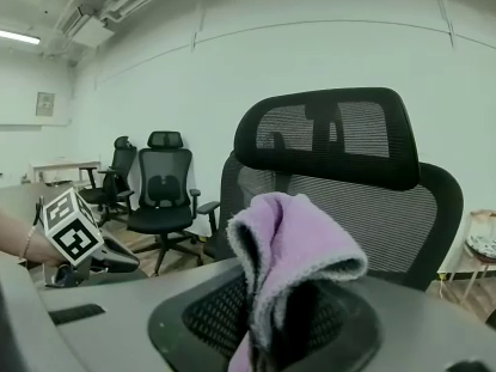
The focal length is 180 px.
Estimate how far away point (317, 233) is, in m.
0.083
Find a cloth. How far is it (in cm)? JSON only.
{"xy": [286, 243], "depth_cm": 8.6}
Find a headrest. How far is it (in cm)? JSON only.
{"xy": [338, 134], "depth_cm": 32.2}
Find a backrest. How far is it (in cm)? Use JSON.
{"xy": [399, 207], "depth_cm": 26.6}
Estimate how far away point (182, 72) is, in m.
1.697
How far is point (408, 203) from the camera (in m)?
0.260
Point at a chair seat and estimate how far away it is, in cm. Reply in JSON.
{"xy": [147, 220], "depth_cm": 120.3}
